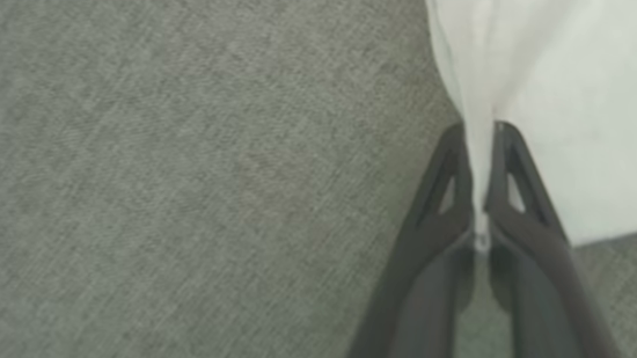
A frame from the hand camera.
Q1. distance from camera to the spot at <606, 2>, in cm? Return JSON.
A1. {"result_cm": 10.6}

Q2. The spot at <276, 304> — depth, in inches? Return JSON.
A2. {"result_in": 5.3}

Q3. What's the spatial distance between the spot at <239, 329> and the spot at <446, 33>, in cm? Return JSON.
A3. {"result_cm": 8.0}

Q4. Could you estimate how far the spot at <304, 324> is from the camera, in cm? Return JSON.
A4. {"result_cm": 13.4}

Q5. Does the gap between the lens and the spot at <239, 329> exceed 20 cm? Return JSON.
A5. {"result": false}

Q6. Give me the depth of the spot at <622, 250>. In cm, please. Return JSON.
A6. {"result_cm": 11.4}

